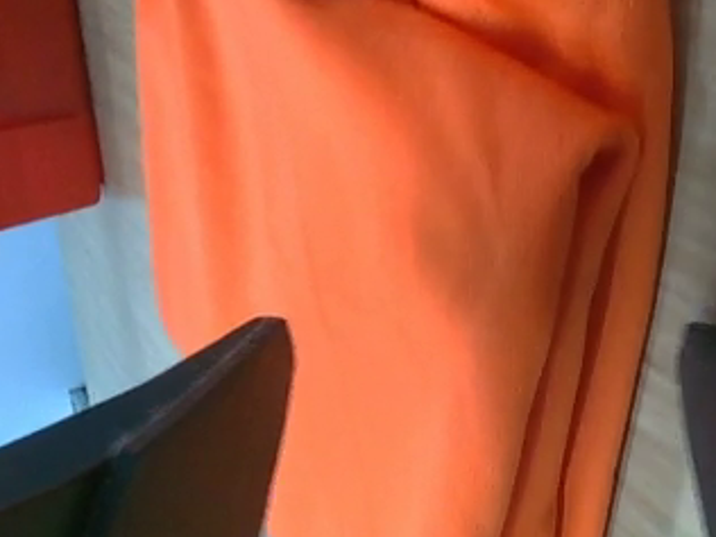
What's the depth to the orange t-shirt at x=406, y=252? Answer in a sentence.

From where the picture was taken, the orange t-shirt at x=406, y=252 is about 16.3 centimetres away.

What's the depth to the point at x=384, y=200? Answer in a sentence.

From where the picture was taken, the point at x=384, y=200 is about 16.6 centimetres away.

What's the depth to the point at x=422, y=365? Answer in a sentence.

From where the picture was taken, the point at x=422, y=365 is about 17.0 centimetres away.

